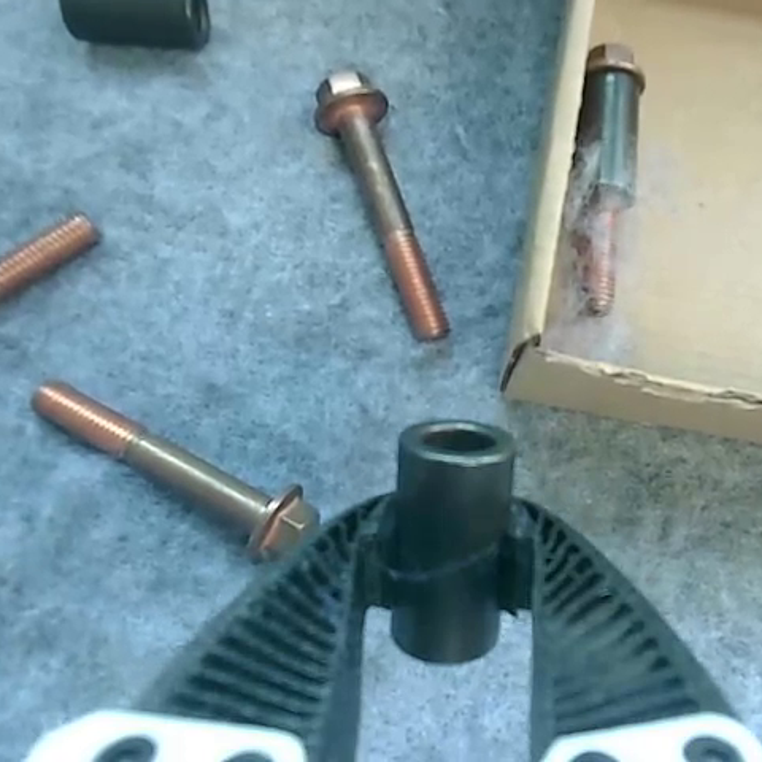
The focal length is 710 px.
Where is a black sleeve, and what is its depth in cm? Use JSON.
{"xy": [454, 469], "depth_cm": 10.9}
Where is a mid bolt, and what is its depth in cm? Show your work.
Location: (381, 199)
Edge pixels: (340, 71), (412, 332)
Size in the image = sqrt((412 - 340)^2 + (332 - 71)^2) = 271 px
Real size: about 7.1 cm
Distance from the camera = focal length * real size / size in the image = 710 * 7.1 / 271 = 18.6 cm
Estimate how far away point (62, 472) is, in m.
0.175
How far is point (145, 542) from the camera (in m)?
0.173
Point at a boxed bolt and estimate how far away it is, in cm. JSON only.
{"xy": [608, 143], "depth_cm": 18.8}
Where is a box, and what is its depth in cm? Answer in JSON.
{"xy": [723, 405], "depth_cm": 14.8}
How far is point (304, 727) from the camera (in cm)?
7.8
